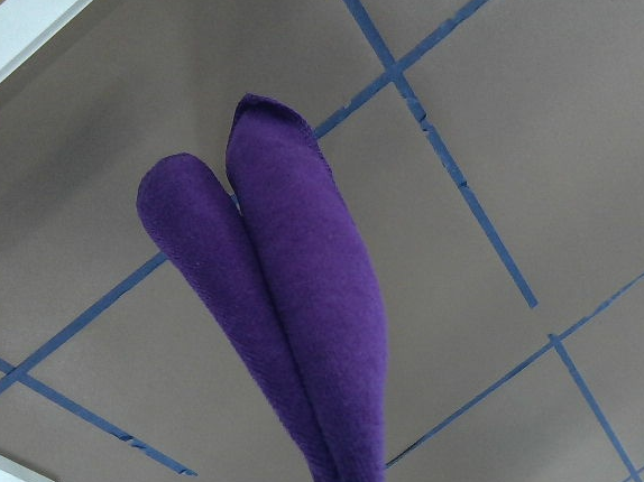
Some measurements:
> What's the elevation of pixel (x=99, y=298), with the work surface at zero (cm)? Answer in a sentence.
Relative to the work surface, the height of pixel (x=99, y=298) is 0.0 centimetres.
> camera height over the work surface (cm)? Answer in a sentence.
The lens's height over the work surface is 39.2 centimetres.
